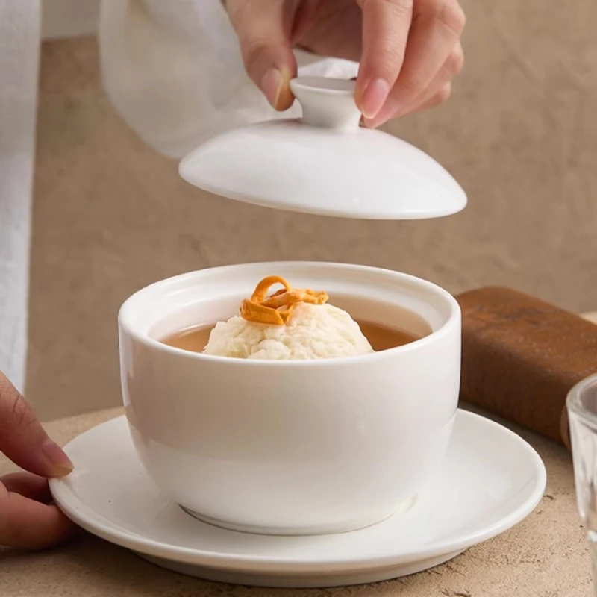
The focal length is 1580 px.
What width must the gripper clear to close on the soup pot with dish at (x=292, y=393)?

10.4 cm.

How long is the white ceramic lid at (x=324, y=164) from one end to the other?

9.2 cm.

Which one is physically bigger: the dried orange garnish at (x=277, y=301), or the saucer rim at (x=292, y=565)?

The saucer rim.

